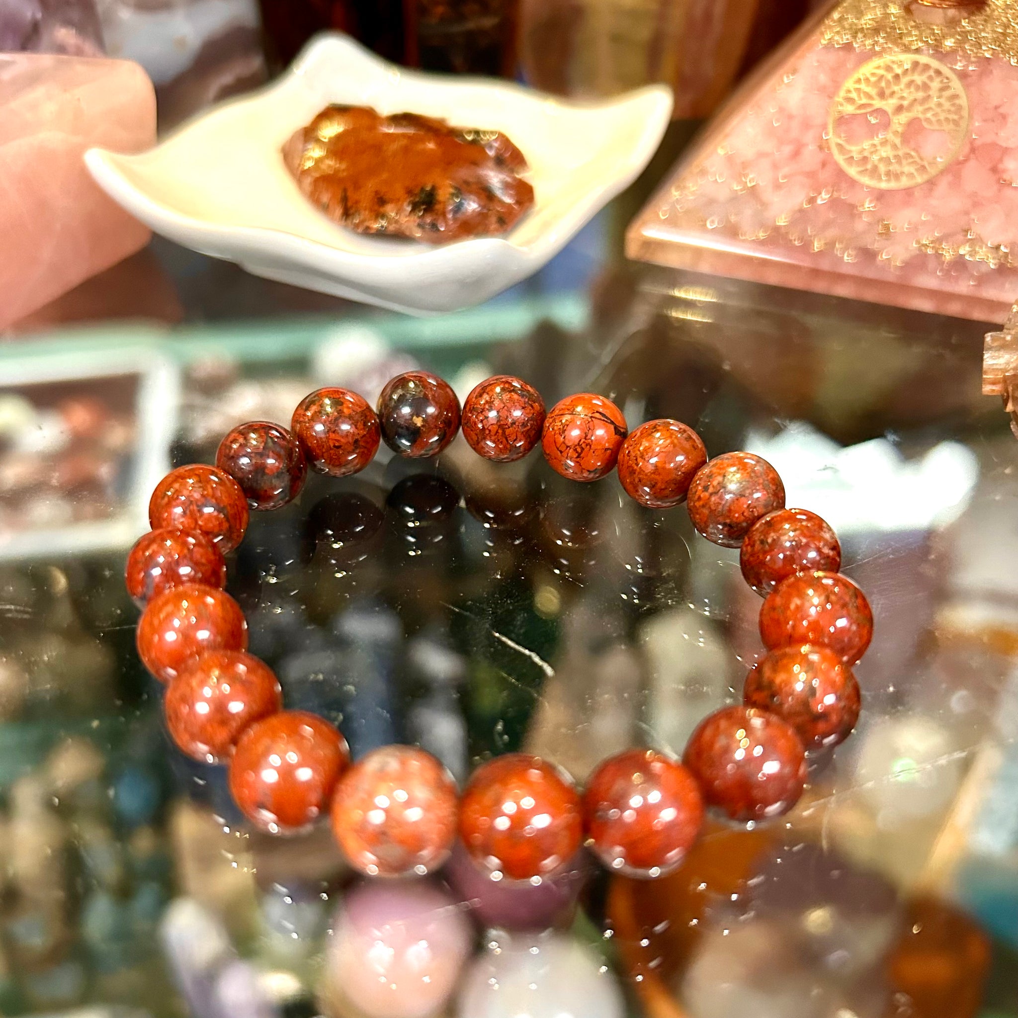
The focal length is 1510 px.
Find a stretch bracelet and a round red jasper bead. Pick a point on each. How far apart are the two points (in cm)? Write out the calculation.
Stretch bracelet: at (503, 789), depth ≈ 13.7 cm
Round red jasper bead: at (641, 812), depth ≈ 13.6 cm
Difference in the image plane ≈ 1.3 cm
Depth difference = 13.7 - 13.6 = 0.1 cm
Total distance = √(difference in the image plane² + depth difference²) = √(1.3² + 0.1²) = 1.3 cm
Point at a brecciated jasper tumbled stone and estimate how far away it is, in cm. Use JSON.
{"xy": [409, 175], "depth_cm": 19.1}
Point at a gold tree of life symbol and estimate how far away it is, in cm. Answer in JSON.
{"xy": [900, 108], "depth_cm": 19.4}
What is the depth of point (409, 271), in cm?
18.1
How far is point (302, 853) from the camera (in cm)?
14.2
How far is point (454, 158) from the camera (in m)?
0.194
